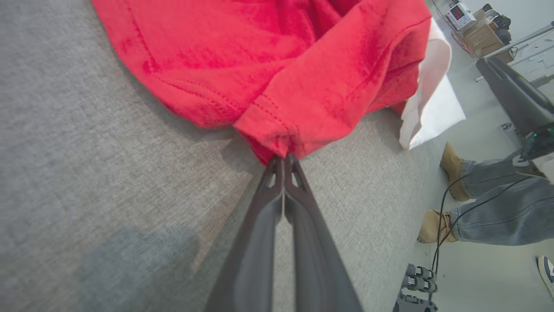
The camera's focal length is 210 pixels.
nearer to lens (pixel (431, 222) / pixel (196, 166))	pixel (196, 166)
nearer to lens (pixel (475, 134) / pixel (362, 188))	pixel (362, 188)
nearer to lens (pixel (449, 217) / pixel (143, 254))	pixel (143, 254)
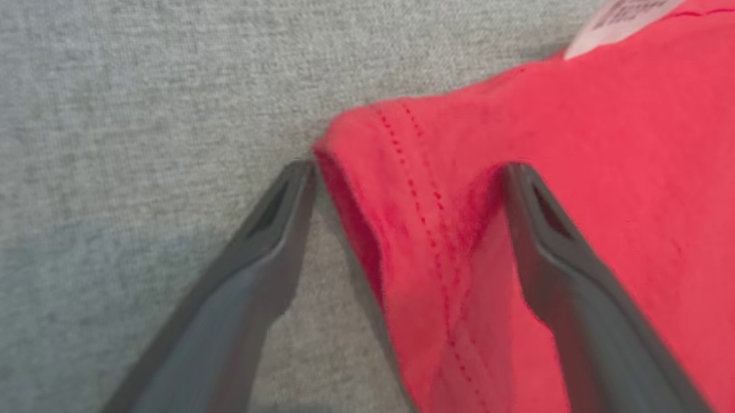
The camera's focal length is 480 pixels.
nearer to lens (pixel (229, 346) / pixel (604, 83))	pixel (229, 346)
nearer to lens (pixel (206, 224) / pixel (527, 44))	pixel (206, 224)
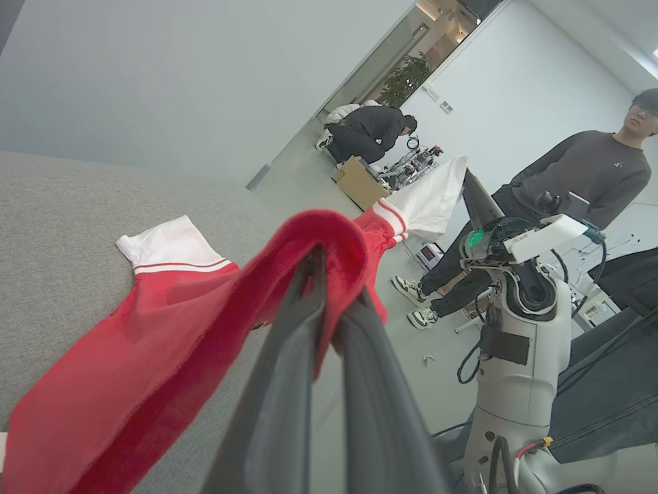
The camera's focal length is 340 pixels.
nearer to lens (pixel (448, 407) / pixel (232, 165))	pixel (232, 165)
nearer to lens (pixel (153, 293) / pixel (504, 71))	pixel (153, 293)
